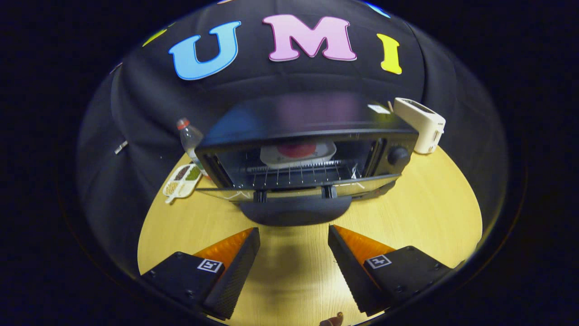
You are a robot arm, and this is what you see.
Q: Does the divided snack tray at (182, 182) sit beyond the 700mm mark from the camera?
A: no
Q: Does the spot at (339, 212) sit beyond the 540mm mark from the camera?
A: no
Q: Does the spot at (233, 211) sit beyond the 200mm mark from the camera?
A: yes
